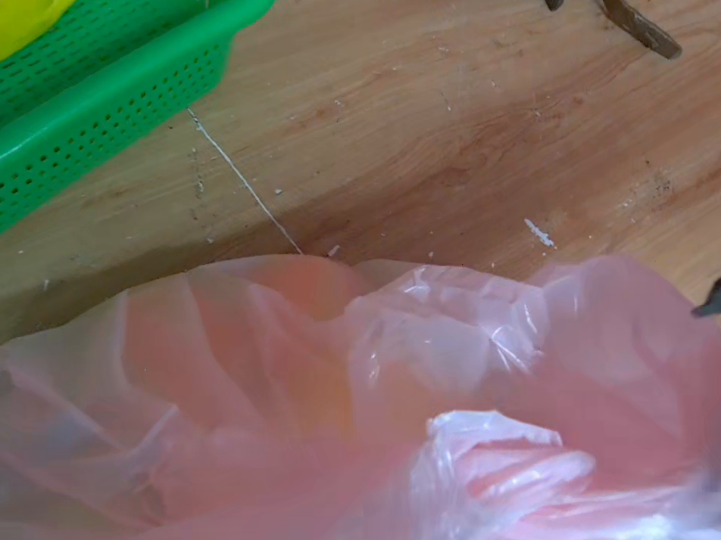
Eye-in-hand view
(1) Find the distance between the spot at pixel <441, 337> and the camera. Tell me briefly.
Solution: Estimated at 0.176 m.
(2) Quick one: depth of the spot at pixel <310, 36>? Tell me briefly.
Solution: About 0.399 m from the camera.
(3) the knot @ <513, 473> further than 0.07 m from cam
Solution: Yes
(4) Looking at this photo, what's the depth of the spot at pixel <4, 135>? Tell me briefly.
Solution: Depth: 0.222 m.
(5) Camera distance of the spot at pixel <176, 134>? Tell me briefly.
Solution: 0.347 m.
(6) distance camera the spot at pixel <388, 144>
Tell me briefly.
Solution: 0.380 m or so.
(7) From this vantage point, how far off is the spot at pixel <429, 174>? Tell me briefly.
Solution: 0.378 m.
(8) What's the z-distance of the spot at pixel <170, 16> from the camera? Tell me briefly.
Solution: 0.371 m or so.
